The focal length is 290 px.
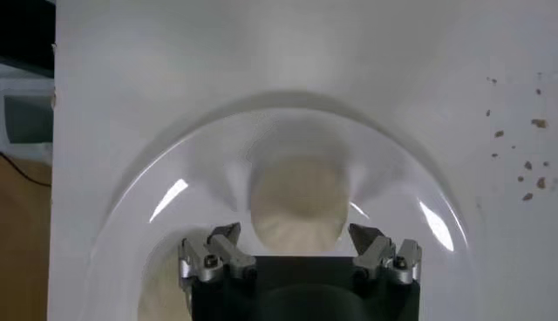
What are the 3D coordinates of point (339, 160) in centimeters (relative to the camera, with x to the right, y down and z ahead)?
(5.0, -0.1, 24.9)

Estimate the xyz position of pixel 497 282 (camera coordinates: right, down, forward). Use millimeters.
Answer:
(199, 111, 261)

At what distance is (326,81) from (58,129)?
24.3cm

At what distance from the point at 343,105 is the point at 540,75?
0.19 metres

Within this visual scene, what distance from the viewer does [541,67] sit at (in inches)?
10.62

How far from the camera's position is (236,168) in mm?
245

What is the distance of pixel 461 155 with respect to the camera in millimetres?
264

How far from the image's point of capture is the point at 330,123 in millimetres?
239

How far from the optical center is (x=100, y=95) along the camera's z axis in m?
0.25

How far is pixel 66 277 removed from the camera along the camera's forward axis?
24.4cm

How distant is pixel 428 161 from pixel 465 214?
0.194 ft

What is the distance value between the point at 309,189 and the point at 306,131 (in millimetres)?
49

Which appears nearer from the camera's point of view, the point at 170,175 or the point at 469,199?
the point at 170,175

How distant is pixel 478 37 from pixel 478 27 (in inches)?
0.39

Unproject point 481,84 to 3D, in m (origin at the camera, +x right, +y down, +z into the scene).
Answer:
(0.188, -0.073, 0.267)

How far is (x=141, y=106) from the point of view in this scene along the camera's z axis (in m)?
0.25

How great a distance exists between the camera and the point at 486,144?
0.27 m

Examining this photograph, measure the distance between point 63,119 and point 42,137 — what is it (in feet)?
2.19

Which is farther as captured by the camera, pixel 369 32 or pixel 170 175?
pixel 369 32

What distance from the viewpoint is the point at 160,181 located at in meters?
0.23
